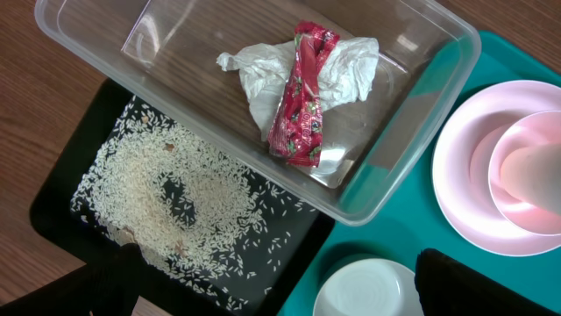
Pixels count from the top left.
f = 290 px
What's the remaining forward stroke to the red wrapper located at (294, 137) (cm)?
18.0 cm.
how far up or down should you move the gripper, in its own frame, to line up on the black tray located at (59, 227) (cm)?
13.4 cm down.
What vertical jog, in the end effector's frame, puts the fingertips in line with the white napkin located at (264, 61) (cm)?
3.7 cm up.
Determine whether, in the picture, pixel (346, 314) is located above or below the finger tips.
Below.
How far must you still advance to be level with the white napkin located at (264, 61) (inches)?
7.9 in.
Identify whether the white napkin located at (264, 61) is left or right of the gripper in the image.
Left.
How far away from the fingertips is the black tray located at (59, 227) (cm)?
33.2 cm.
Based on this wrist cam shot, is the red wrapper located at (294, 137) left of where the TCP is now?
No.
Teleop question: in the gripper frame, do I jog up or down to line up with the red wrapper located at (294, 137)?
Down.
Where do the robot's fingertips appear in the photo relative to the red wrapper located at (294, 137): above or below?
Below.
